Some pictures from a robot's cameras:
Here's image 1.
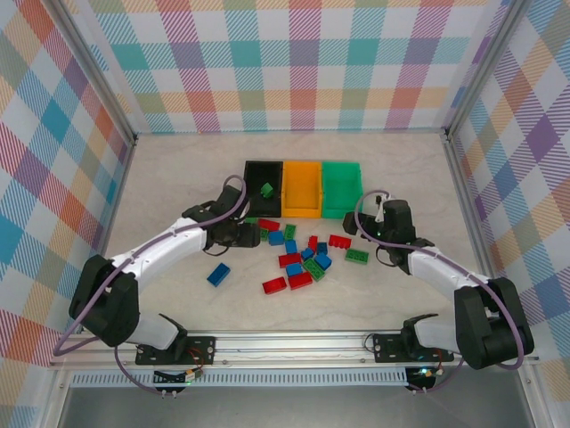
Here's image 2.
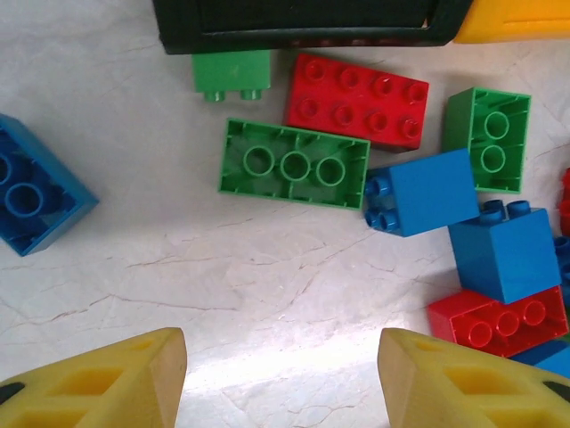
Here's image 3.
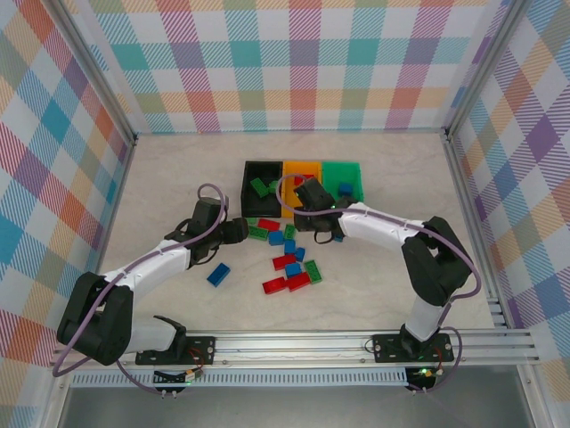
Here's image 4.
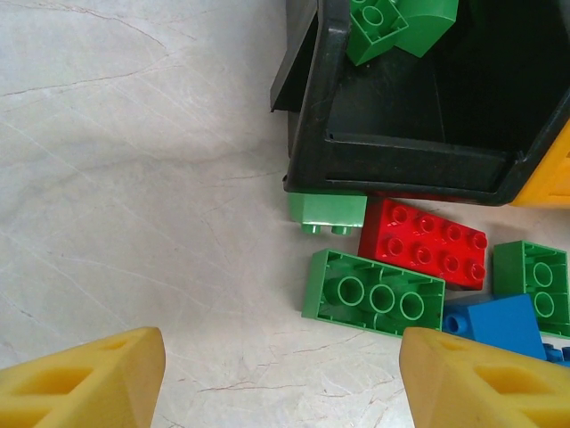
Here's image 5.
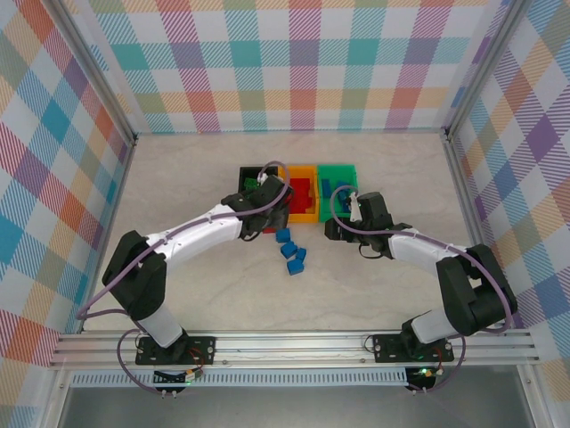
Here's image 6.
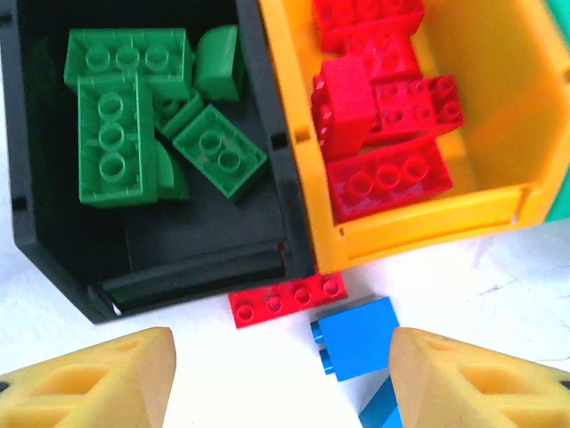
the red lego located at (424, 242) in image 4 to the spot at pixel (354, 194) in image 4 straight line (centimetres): 4.8
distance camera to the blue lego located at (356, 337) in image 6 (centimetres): 17.3
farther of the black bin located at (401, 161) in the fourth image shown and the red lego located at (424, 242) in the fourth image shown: red lego
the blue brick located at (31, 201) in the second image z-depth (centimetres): 14.4
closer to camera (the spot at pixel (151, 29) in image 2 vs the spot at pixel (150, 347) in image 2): spot at pixel (150, 347) in image 2
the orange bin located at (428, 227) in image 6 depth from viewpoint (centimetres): 17.1
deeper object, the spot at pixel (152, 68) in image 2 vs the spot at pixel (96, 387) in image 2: spot at pixel (152, 68) in image 2
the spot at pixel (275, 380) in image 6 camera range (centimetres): 20.1
